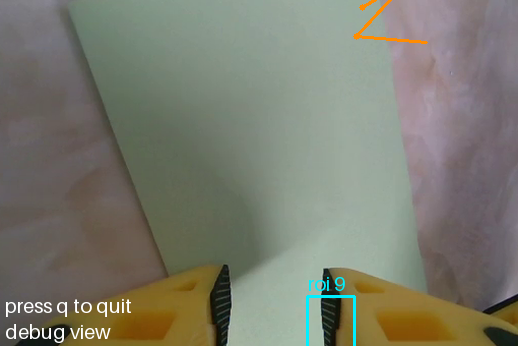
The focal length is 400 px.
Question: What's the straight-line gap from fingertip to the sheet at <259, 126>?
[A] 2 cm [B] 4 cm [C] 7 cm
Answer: [B]

